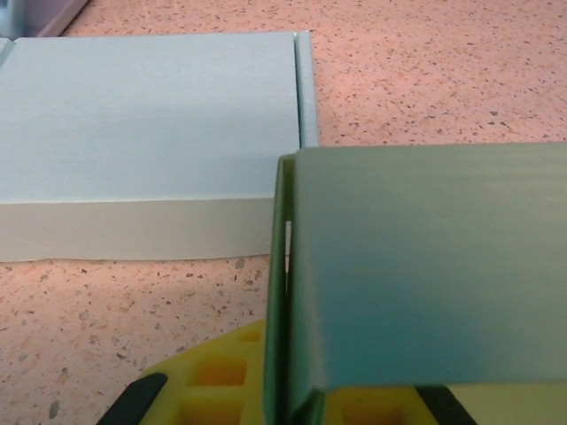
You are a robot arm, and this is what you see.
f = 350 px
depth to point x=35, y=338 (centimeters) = 13.6
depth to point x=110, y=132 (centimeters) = 13.7
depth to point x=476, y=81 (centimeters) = 21.7
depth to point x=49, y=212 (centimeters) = 12.5
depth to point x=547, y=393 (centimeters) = 12.5
